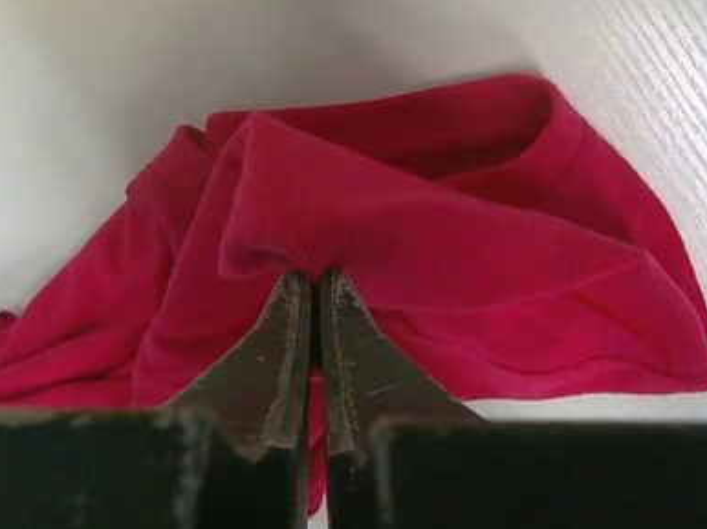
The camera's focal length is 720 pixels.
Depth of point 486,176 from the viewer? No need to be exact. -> Somewhere near 0.23 m.
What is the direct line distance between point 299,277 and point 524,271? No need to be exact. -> About 0.11 m, straight-line.
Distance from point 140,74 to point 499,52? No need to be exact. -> Somewhere around 0.14 m.
